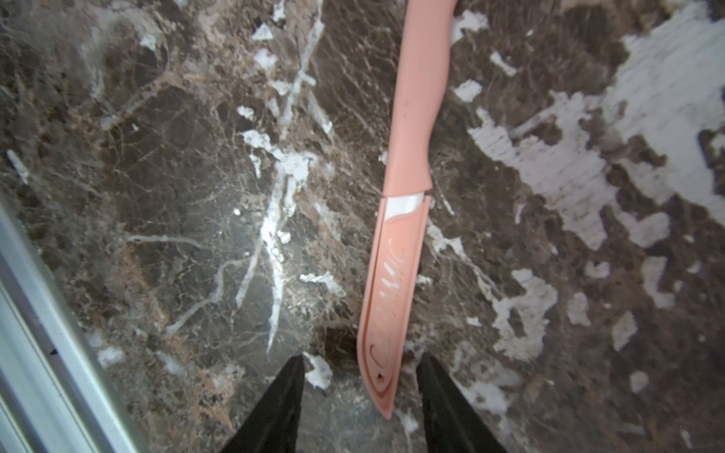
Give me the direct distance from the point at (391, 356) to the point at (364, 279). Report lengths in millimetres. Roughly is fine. Approximately 31 mm.
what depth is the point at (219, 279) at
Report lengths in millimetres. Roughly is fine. Approximately 112 mm.
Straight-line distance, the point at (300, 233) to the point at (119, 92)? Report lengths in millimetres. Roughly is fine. Approximately 96 mm.
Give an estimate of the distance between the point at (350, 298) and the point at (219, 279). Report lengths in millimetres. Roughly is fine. Approximately 58 mm.
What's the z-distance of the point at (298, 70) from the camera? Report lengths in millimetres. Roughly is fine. Approximately 105 mm.
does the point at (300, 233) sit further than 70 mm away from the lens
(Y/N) Y.
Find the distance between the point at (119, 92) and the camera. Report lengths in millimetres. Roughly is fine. Approximately 109 mm.
